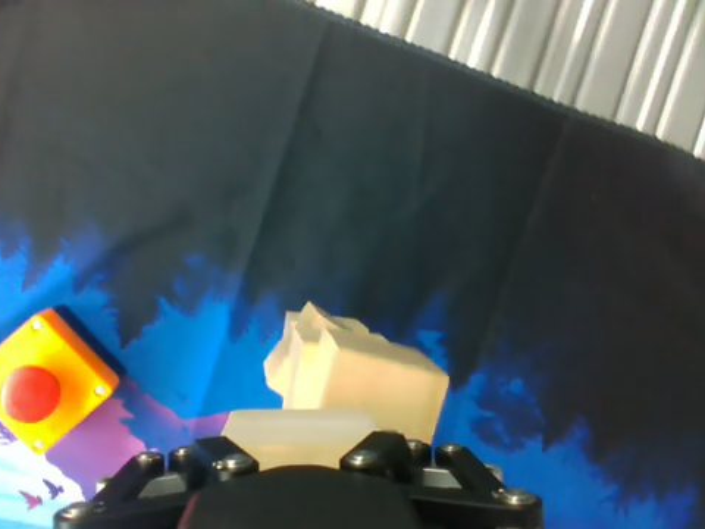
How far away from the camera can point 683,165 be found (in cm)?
59.8

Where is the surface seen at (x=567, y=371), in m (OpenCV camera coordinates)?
(0.188, 0.093, 0.597)

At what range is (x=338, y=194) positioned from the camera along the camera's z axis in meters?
0.553

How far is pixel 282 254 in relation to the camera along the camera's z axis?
0.549 meters

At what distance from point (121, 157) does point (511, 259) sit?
337mm

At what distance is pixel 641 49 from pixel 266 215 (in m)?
0.353

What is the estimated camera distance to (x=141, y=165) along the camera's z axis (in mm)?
525

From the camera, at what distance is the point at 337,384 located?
0.317 m

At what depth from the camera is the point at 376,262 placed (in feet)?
1.846

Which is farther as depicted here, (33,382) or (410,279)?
(410,279)

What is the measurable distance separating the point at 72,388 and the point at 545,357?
0.390m

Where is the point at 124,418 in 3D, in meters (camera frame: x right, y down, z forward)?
(-0.188, 0.126, 0.538)

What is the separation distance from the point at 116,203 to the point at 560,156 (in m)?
0.374

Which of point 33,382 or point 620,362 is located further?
point 620,362

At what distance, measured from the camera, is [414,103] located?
557 millimetres

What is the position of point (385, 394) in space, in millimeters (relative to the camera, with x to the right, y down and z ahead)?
(16, 63, 321)

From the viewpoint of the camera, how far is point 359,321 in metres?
0.564

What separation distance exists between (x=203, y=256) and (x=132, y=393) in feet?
0.415

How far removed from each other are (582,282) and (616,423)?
0.130 meters

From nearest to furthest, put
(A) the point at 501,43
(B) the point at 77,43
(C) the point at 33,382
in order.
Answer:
1. (C) the point at 33,382
2. (B) the point at 77,43
3. (A) the point at 501,43

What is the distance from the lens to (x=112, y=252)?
1.728 ft

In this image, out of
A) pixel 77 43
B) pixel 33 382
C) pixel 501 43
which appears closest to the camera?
pixel 33 382

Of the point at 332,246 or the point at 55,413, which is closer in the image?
the point at 55,413
